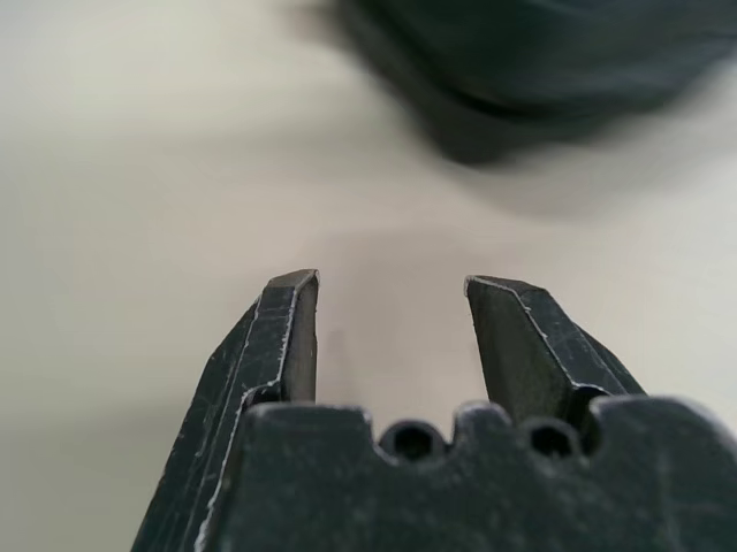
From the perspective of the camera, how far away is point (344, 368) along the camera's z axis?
92 millimetres

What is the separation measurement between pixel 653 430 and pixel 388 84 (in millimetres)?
149

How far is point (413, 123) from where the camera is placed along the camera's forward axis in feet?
0.533

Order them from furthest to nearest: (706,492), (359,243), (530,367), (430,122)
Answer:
(430,122) → (359,243) → (530,367) → (706,492)

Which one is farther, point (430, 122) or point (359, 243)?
point (430, 122)

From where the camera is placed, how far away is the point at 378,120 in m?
0.162

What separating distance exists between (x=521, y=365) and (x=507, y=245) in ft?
0.194

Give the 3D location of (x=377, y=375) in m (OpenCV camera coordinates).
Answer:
(0.003, 0.020, 0.090)

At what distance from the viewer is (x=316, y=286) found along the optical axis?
0.332 ft

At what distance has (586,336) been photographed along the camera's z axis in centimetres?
7.1

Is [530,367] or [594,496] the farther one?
[530,367]

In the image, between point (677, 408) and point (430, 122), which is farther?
point (430, 122)

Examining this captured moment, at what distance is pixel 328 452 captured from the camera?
54mm

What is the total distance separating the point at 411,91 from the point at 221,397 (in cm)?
14.3

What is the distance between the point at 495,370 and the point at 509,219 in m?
0.065

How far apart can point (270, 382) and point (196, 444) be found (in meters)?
0.012

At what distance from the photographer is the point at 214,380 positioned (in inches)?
2.59

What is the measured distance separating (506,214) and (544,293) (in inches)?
2.53

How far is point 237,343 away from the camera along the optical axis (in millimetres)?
71

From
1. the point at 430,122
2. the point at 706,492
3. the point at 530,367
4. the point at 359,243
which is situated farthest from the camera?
the point at 430,122

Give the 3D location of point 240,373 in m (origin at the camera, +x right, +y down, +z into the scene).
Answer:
(-0.017, 0.014, 0.064)

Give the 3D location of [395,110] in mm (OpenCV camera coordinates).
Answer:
(12, -59, 165)

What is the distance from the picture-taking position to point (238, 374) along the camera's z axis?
64mm
